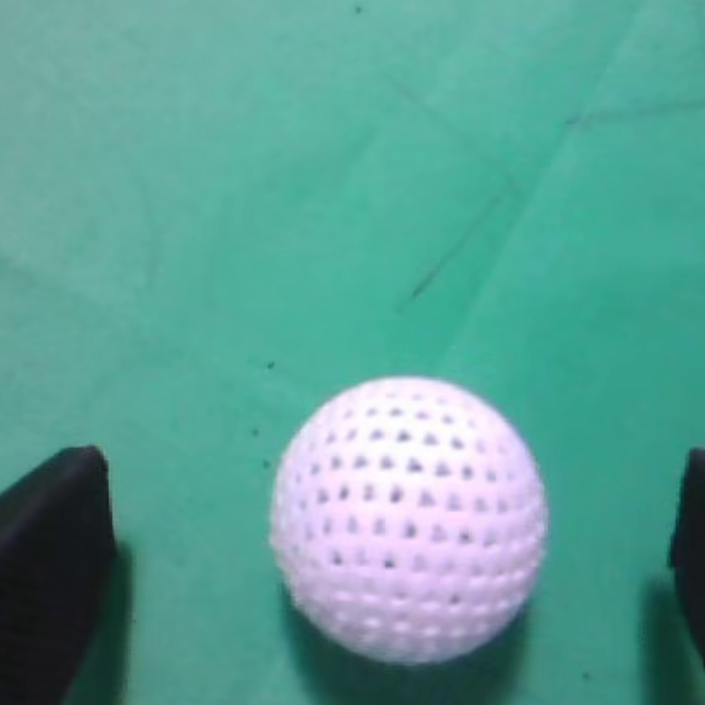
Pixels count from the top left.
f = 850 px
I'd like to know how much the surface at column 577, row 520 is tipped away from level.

0°

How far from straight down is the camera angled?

7°

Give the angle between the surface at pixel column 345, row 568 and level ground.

28°

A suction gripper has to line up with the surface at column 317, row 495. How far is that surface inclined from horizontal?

42°

